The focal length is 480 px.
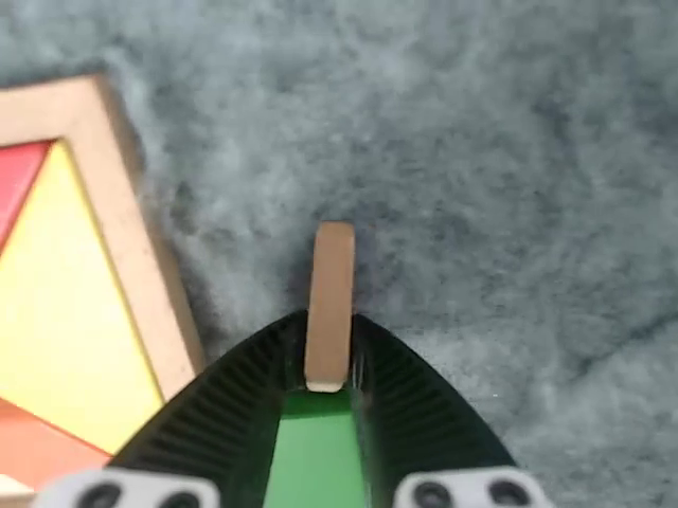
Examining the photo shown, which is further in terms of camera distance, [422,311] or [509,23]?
[422,311]

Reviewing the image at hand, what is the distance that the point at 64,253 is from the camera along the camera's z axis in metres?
0.105

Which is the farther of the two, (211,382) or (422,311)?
(422,311)

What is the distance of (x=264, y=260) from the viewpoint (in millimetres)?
109

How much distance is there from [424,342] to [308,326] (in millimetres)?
31

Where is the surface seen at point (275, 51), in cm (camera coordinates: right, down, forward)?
(-1.1, -3.7, 9.2)

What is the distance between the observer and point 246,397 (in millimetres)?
92

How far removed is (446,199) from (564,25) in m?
0.038

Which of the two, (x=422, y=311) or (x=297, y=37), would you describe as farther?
(x=422, y=311)

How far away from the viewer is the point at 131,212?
0.100m

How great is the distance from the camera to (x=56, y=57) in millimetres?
95

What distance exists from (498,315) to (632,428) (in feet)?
0.163

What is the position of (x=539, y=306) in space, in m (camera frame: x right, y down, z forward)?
(0.048, 0.013, 0.111)

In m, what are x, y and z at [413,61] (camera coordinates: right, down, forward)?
(0.015, -0.035, 0.091)

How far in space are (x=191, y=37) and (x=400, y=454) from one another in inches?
3.33

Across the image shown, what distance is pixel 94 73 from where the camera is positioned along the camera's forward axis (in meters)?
0.096

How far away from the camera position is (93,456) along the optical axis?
12.9 cm

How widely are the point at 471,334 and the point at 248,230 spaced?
0.058 m

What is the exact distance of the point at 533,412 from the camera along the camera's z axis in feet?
0.406

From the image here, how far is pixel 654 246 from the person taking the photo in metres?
0.104

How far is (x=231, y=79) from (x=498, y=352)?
8.7 cm
